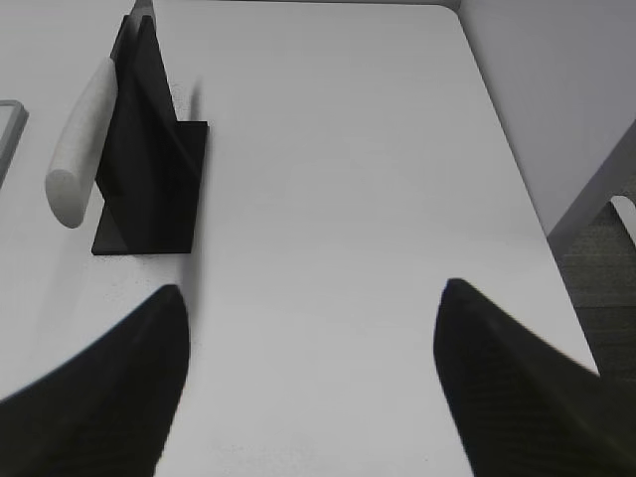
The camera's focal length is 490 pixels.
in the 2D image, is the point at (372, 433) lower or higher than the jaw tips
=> lower
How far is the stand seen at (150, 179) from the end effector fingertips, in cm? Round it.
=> 32 cm
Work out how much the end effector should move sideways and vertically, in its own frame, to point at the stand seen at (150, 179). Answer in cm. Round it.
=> left: 13 cm / down: 6 cm
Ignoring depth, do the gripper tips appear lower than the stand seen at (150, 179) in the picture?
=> yes
